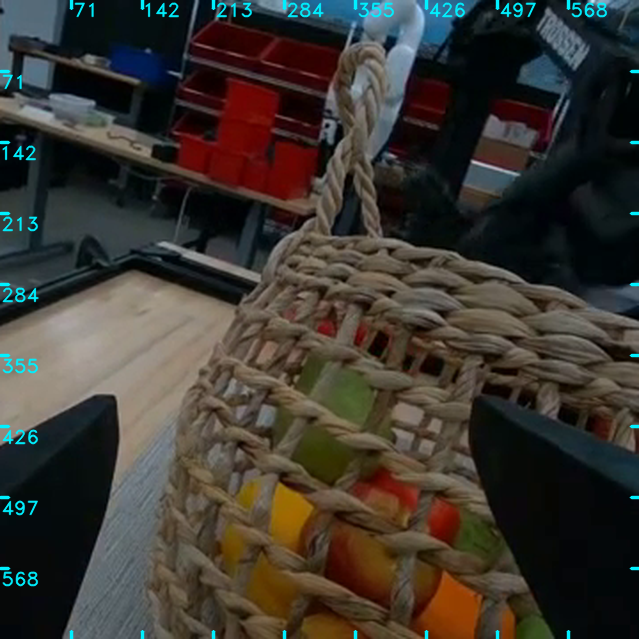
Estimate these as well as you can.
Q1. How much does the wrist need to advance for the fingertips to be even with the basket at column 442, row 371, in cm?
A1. About 6.9 centimetres

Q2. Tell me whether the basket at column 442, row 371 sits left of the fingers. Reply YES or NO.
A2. NO

